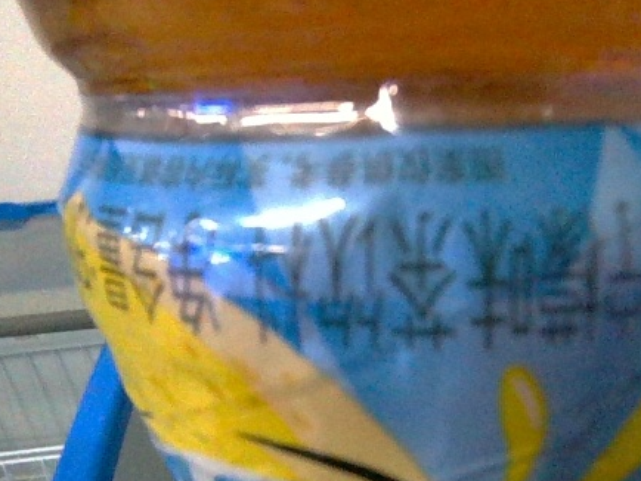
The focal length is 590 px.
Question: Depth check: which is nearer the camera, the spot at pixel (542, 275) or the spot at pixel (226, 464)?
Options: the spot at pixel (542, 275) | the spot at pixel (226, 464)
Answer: the spot at pixel (542, 275)

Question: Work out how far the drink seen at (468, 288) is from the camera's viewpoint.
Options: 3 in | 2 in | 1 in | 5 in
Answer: 2 in

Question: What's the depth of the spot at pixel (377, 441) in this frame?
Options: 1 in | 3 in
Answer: 3 in

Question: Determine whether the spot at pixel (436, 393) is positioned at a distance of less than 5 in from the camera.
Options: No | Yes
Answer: Yes

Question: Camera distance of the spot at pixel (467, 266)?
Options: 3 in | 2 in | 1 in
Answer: 2 in

